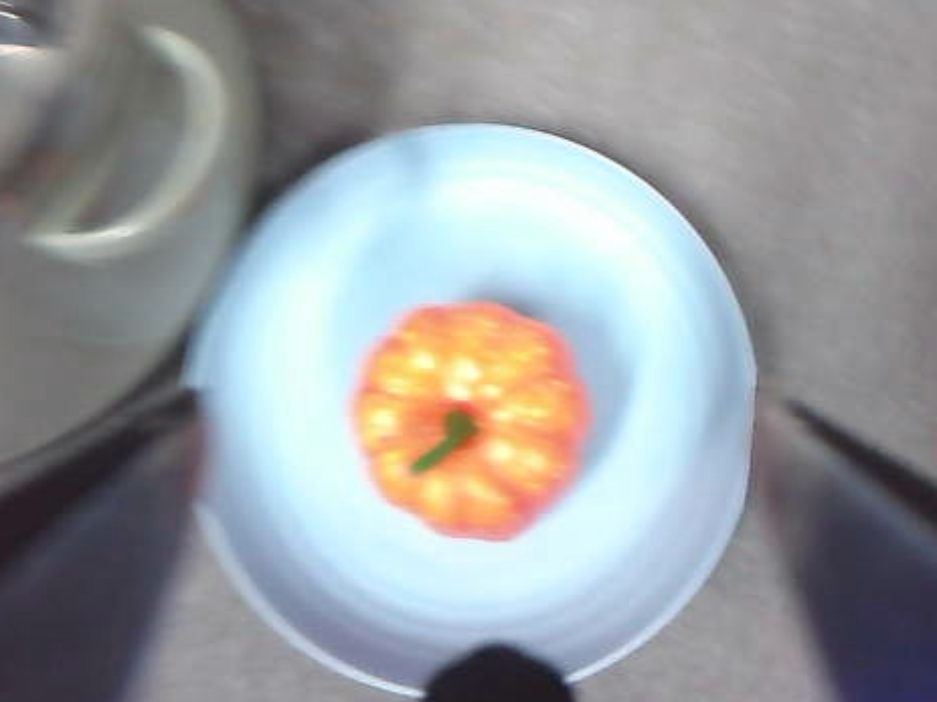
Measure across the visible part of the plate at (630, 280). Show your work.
True size ≈ 18.6 cm
Edges: (448, 127), (494, 640)
Size in pixels = √((494 - 448)² + (640 - 127)²) = 515 px
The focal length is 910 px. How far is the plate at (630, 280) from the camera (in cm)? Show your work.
Depth = focal length × true size / size in pixels = 910 × 18.6 / 515 = 32.9 cm
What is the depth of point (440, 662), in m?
0.305
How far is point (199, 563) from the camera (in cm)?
33.8
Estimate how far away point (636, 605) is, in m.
0.301
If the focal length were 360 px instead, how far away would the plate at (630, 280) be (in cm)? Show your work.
Depth = focal length × true size / size in pixels = 360 × 18.6 / 515 = 13.0 cm
